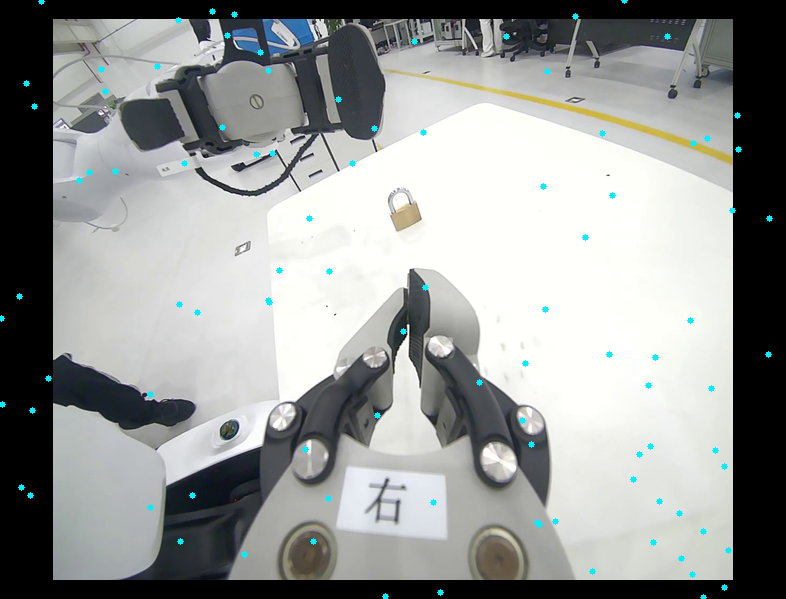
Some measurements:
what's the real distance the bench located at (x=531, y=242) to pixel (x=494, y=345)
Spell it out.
fourteen centimetres
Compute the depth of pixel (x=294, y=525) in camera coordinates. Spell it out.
five centimetres
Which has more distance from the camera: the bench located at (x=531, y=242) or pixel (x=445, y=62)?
pixel (x=445, y=62)
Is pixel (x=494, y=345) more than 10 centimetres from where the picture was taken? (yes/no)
yes
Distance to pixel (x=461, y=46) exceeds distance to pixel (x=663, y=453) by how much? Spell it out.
three hundred ninety-four centimetres
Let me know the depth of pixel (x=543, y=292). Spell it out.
twenty-six centimetres
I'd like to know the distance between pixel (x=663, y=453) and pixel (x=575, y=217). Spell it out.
twenty-five centimetres
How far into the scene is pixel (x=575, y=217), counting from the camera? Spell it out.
thirty-one centimetres
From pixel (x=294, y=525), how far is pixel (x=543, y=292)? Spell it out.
twenty-eight centimetres
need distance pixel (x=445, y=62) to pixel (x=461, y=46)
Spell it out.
sixty-seven centimetres
